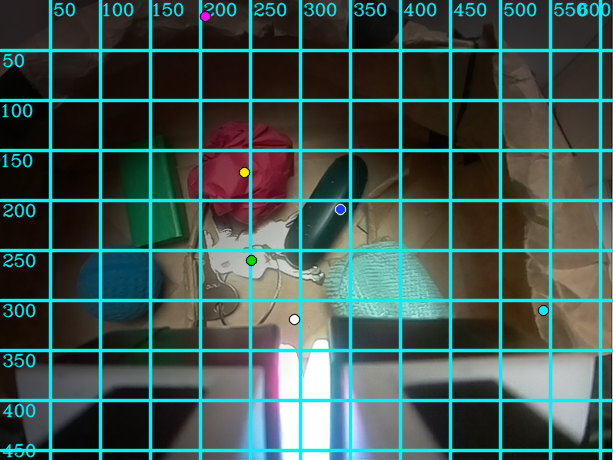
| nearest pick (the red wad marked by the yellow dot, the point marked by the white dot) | The red wad marked by the yellow dot. |
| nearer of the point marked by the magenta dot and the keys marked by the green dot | The point marked by the magenta dot. |
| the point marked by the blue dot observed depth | 7 in. |
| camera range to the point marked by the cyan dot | 3 in. |
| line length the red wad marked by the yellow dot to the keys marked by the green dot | 2 in. |
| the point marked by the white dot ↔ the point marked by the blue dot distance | 3 in. |
